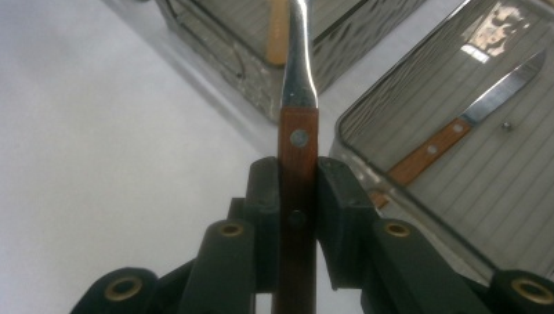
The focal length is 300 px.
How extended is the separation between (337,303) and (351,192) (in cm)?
14.5

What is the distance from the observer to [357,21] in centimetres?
19.0

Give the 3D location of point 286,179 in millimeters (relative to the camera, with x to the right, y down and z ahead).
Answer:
(3, 6, 86)

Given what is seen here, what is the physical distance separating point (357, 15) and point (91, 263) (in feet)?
0.774

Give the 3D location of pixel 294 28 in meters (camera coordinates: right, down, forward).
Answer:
(0.005, -0.037, 0.086)

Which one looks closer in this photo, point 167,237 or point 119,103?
point 167,237

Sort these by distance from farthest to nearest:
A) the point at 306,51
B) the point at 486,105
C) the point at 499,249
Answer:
the point at 486,105 > the point at 499,249 > the point at 306,51

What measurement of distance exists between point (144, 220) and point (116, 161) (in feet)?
0.174

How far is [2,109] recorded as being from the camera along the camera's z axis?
242mm

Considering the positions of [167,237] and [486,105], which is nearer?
[167,237]

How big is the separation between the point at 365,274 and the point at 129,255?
7.21 inches

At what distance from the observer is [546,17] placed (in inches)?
10.47

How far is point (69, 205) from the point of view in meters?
0.214

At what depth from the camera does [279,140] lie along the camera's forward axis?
0.086 m

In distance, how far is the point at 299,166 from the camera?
0.280 feet

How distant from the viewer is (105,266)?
0.200 m

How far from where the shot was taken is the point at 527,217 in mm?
208

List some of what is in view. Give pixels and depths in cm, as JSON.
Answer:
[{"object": "knife", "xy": [462, 129], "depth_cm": 22.8}]
